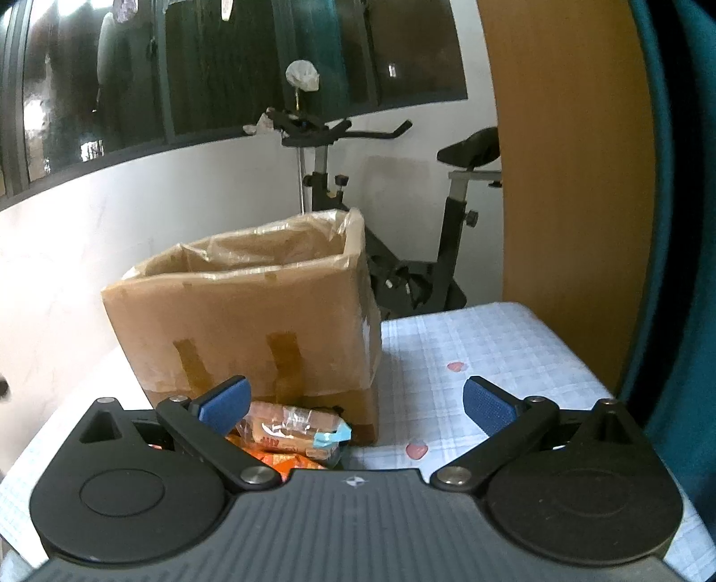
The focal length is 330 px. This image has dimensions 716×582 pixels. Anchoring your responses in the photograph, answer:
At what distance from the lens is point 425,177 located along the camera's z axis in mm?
1265

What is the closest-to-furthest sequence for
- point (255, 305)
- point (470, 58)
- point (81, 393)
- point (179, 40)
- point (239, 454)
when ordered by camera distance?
1. point (239, 454)
2. point (255, 305)
3. point (81, 393)
4. point (470, 58)
5. point (179, 40)

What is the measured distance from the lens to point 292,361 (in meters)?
0.300

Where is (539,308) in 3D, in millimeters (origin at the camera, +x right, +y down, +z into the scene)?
(381, 22, 615)

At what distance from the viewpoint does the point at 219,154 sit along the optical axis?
128.2 cm

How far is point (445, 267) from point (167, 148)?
4.011 feet

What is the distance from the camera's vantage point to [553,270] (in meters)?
0.567

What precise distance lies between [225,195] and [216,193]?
46mm

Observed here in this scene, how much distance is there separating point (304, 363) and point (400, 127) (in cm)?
114.4

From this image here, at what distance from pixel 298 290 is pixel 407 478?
22.2 cm

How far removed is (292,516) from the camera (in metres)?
0.046

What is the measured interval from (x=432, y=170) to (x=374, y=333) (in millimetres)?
1057

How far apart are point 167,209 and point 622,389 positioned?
5.048 feet

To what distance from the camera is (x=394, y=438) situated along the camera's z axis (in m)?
0.354

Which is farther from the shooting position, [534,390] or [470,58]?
[470,58]

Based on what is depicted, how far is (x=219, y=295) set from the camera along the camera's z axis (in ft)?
0.900

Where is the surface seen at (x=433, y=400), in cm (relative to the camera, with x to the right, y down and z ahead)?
(9.9, 12.9, 39.8)

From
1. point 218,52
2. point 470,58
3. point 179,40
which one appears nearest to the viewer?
point 470,58

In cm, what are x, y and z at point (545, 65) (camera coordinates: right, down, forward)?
(33.8, -40.9, 41.3)

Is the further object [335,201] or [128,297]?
[335,201]

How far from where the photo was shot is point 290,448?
0.255m

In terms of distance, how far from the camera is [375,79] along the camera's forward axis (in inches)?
52.14

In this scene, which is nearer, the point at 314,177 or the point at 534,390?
the point at 534,390
